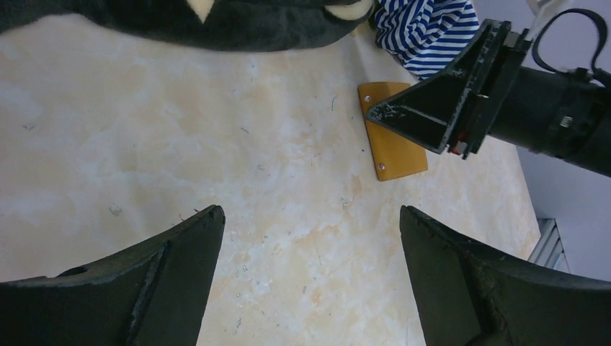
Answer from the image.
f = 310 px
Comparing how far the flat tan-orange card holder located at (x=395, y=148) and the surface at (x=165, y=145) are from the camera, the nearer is the surface at (x=165, y=145).
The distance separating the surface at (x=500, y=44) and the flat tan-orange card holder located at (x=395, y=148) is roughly 14.4 centimetres.
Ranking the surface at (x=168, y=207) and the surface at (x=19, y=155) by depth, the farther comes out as the surface at (x=168, y=207).
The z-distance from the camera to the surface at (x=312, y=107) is 29.1 centimetres.
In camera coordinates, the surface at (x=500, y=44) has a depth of 21.3 centimetres.
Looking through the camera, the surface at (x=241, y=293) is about 22.7 centimetres away.
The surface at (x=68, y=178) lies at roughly 17.4 centimetres from the camera.
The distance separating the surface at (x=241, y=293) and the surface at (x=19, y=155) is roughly 15.6 centimetres.
